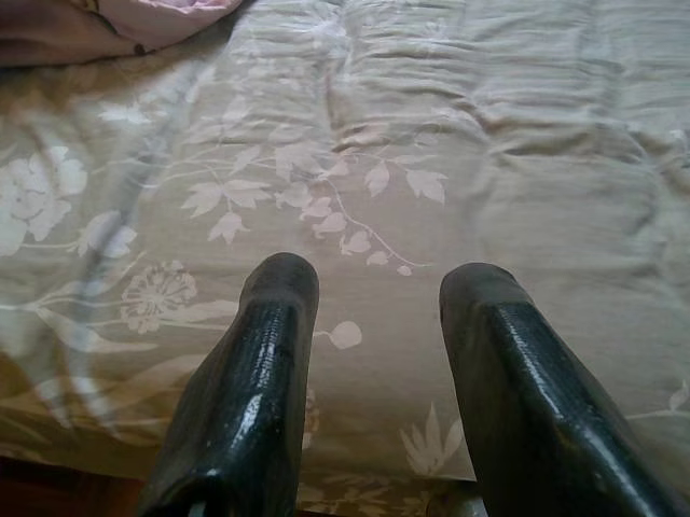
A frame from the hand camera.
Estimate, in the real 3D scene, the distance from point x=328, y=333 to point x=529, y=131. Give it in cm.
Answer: 25.8 cm
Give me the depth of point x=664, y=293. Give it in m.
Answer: 0.301 m
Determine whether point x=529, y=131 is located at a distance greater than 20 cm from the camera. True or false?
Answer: true
